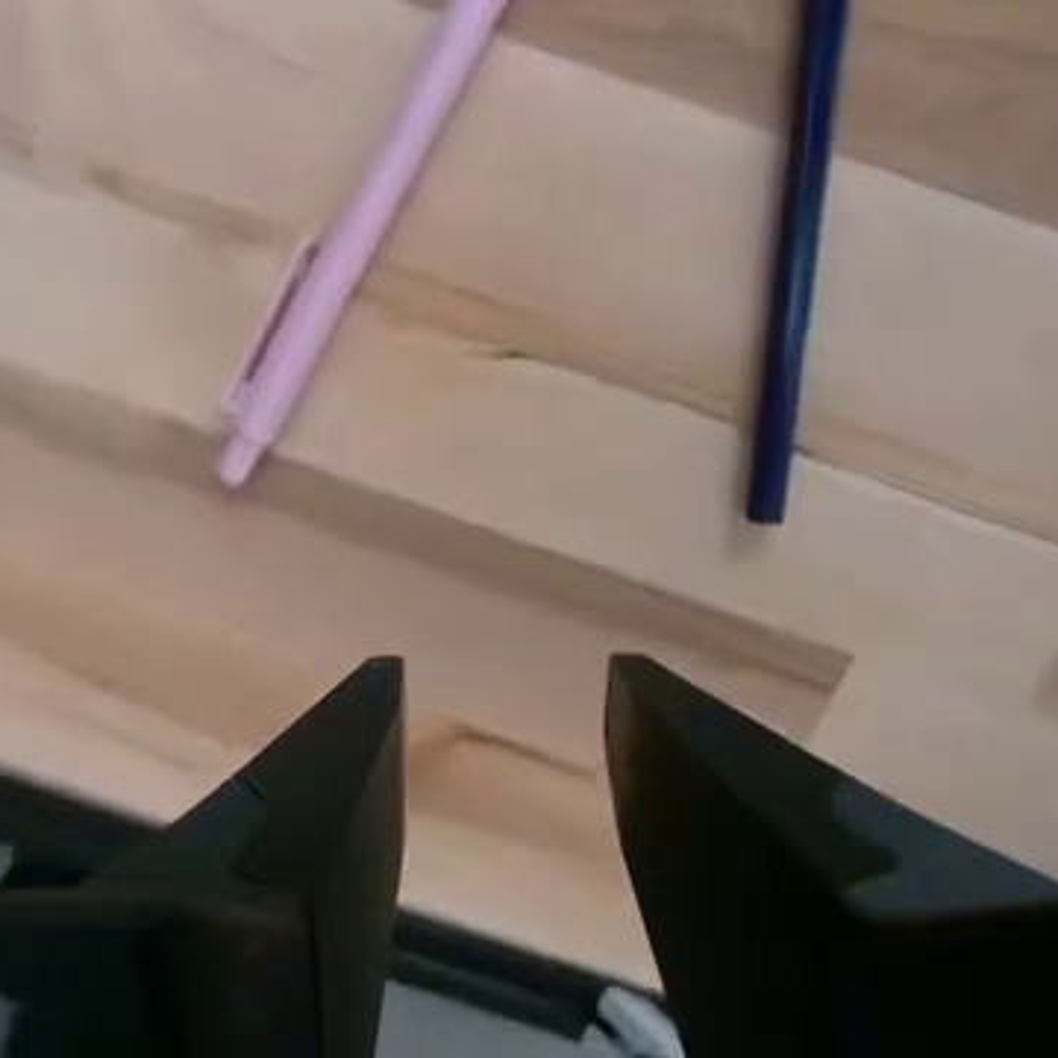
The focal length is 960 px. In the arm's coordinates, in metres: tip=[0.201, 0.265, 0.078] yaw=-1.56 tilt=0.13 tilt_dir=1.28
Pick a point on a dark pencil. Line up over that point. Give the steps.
Dark pencil: at (803, 251)
Where the gripper would land: (536, 478)
Error right in the image ≈ 0.047 m
Error up in the image ≈ 0.047 m
Image right, in the arm's axes = (cos(yaw), sin(yaw)) = (cos(-1.56), sin(-1.56)) = (0.011, -1.000)
Image up, in the arm's axes = (-sin(yaw), cos(yaw)) = (1.000, 0.011)
Move = error right * image right + error up * image up = 0.047 * (0.011, -1.000) + 0.047 * (1.000, 0.011) = (0.048, -0.046) m
Target = tip + move = (0.201, 0.265) + (0.048, -0.046) = (0.249, 0.219) m
Length of the move = sqrt(0.048^2 + (-0.046)^2) = 0.066 m
Lined up before moving (within 0.02 m)? 0.066 >= 0.02, so no
